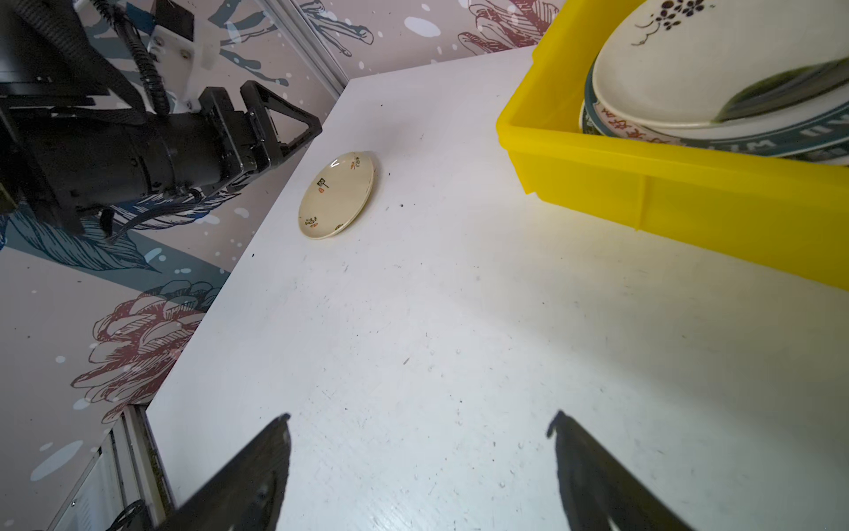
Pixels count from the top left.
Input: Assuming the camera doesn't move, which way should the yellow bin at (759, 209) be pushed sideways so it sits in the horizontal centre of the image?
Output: Left.
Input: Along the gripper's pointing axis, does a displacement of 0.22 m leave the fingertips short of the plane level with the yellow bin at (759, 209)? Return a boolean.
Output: False
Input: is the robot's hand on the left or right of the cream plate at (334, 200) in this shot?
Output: Right.
